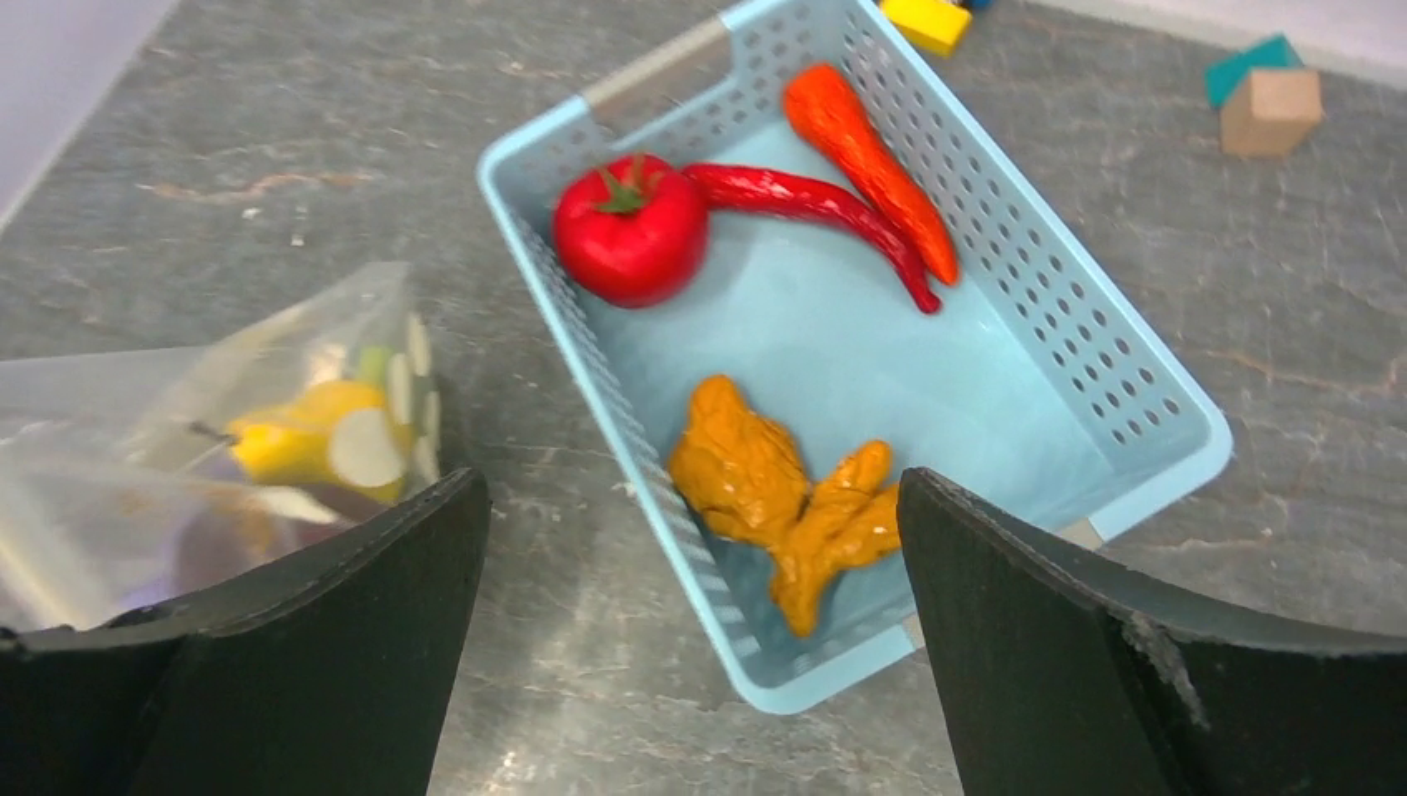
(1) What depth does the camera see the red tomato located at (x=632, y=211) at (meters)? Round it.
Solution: About 0.35 meters.
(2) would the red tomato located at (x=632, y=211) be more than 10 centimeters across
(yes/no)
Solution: No.
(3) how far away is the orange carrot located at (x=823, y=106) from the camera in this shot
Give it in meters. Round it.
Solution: About 0.38 meters.
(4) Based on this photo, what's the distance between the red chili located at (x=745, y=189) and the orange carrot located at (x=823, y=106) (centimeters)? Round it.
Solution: About 6 centimeters.
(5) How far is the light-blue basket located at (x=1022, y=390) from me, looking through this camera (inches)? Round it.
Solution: About 14 inches.
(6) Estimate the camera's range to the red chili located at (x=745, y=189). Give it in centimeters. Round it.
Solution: About 39 centimeters.
